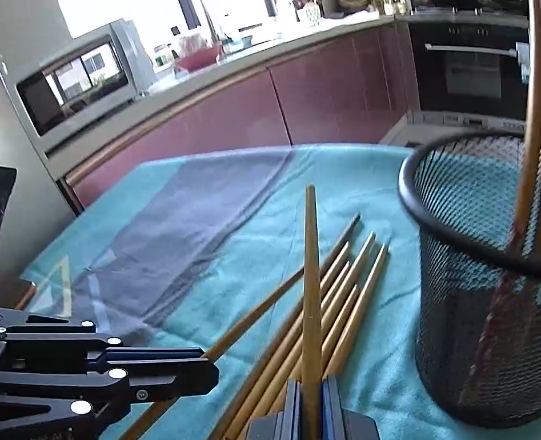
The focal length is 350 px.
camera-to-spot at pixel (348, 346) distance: 16.2 centimetres
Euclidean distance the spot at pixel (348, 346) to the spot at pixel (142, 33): 170.2 centimetres
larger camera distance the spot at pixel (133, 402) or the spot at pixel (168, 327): the spot at pixel (168, 327)
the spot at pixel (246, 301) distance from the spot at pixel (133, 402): 10.8 centimetres
